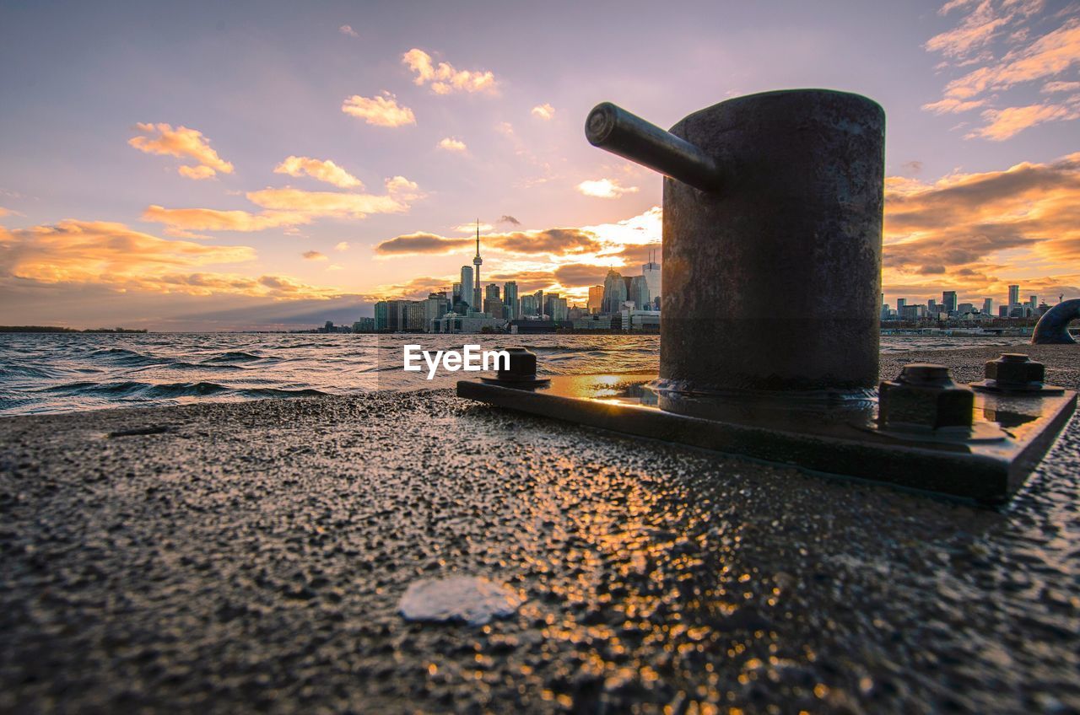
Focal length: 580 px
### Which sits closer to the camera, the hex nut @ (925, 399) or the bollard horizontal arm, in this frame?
the hex nut

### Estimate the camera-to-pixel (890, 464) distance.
247 millimetres

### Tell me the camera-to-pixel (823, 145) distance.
368 millimetres

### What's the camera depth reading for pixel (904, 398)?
274 millimetres

